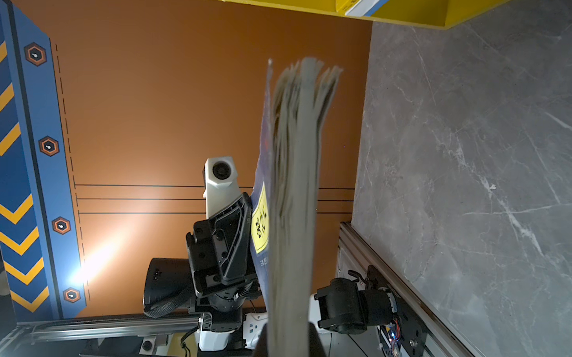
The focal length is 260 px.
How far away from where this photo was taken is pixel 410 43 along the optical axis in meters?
0.496

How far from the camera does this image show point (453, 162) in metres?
0.386

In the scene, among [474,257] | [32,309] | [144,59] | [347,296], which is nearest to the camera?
[474,257]

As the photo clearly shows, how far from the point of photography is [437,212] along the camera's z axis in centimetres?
41.4

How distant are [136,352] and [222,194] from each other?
0.788 metres

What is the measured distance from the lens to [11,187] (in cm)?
66.4

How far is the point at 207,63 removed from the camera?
0.671 m

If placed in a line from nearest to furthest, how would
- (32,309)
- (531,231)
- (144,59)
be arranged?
(531,231) < (144,59) < (32,309)

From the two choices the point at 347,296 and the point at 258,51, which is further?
the point at 258,51

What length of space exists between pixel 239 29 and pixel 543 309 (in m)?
0.724

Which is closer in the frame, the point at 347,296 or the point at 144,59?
the point at 347,296

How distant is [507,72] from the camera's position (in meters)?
0.311

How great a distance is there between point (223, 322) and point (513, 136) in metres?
0.411

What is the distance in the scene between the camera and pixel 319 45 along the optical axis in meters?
0.698

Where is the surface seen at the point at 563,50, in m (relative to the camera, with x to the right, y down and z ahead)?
(0.268, -0.115, 0.255)

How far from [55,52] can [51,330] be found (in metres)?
0.688

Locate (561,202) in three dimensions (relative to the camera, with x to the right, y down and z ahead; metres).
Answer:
(0.266, 0.022, 0.253)

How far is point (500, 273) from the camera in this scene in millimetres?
309

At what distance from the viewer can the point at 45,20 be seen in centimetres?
60.7

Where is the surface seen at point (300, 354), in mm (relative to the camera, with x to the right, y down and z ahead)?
(4, 44, 69)

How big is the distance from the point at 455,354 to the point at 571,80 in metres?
0.344

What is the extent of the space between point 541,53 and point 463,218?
0.196 m

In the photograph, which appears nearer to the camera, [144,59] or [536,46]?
[536,46]
